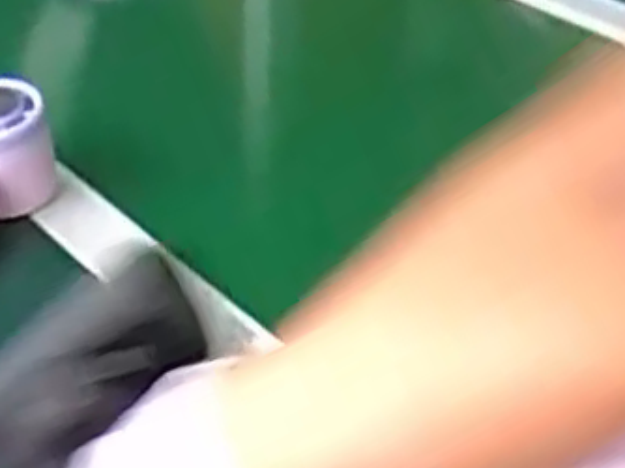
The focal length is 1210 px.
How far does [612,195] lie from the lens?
21.6 centimetres

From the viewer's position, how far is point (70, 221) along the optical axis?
24.56 inches

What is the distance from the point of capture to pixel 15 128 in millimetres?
607

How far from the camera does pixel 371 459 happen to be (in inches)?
8.61

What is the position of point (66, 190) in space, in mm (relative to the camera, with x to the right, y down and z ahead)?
(-133, -24, 645)

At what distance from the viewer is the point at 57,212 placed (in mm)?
624

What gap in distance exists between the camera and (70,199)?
0.64 metres

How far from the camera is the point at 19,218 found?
24.47 inches

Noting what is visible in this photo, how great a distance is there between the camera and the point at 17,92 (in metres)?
0.61

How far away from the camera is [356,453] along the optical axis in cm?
21.9
